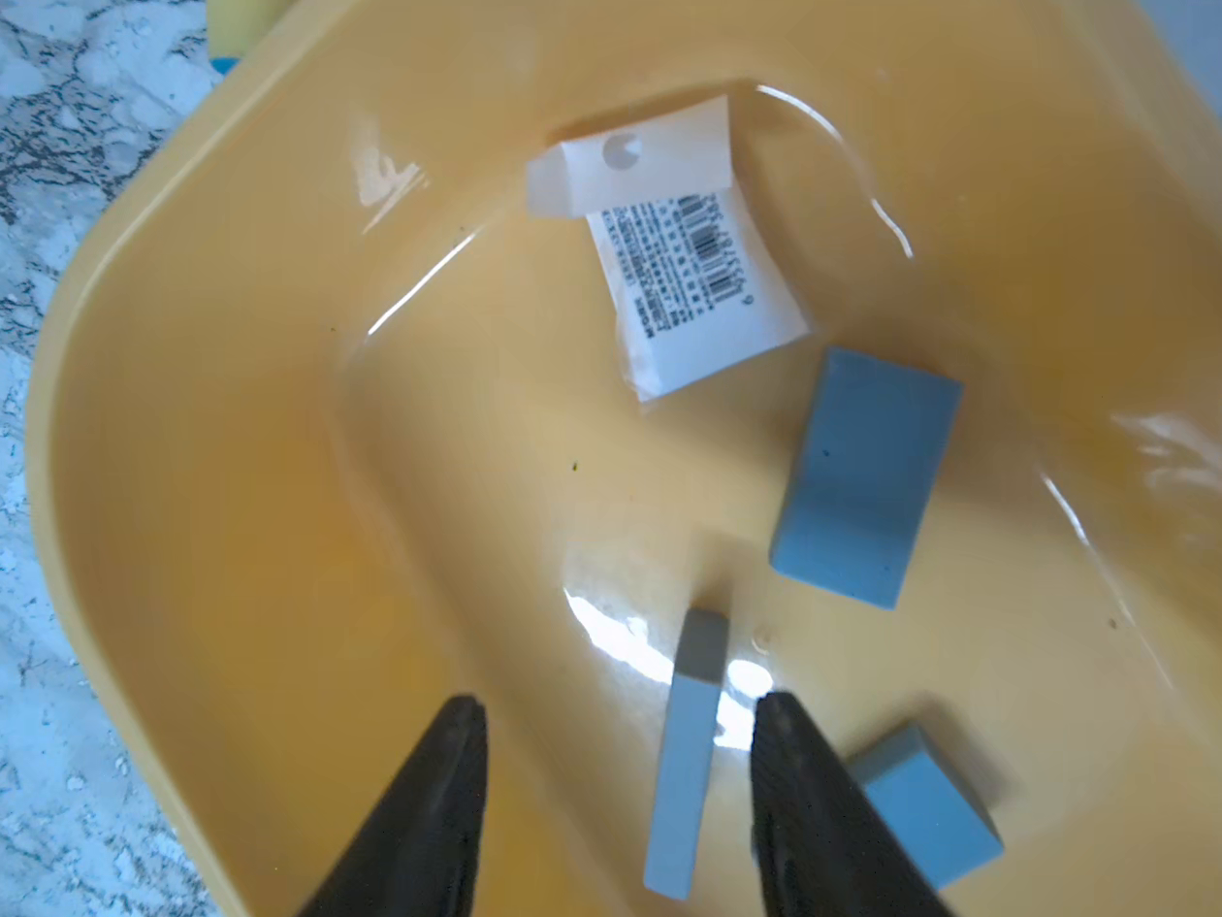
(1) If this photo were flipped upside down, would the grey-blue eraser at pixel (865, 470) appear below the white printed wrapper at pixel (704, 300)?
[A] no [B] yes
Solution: A
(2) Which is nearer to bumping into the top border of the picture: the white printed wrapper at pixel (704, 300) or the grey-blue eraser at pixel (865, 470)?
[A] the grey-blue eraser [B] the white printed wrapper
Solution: B
